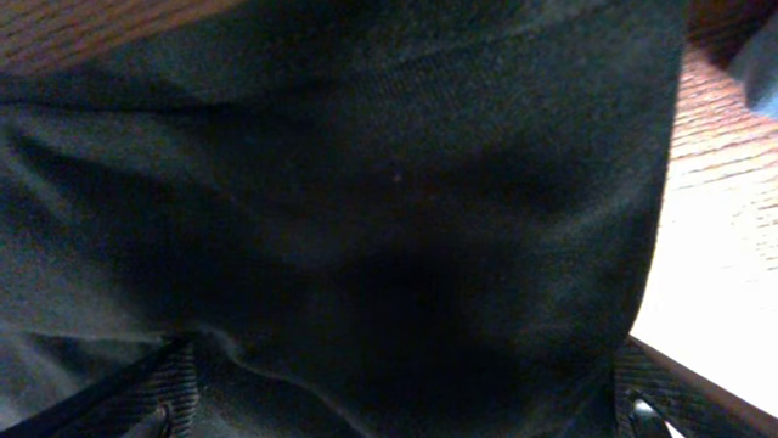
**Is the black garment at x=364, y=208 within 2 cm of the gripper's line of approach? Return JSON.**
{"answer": false}

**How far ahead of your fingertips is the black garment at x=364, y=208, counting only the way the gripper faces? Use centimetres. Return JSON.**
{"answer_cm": 1}

